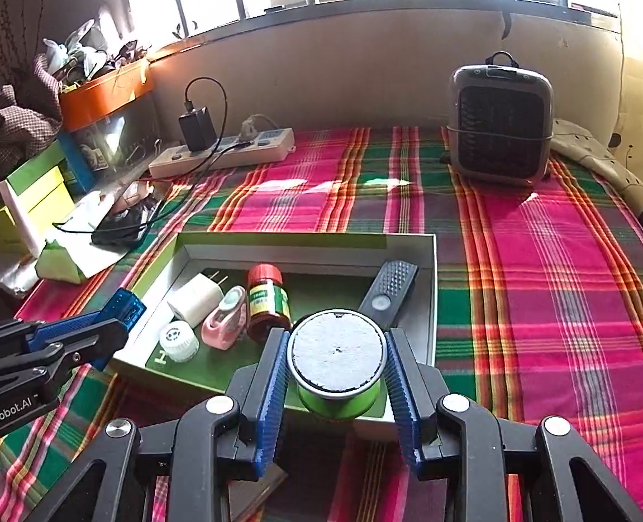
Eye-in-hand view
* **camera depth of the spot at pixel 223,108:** 62cm
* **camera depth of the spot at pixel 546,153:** 30cm
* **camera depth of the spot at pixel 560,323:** 21cm
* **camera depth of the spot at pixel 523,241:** 28cm
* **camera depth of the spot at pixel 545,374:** 18cm
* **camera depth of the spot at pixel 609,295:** 21cm
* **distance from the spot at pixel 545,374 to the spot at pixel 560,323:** 5cm
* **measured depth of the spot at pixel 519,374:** 19cm
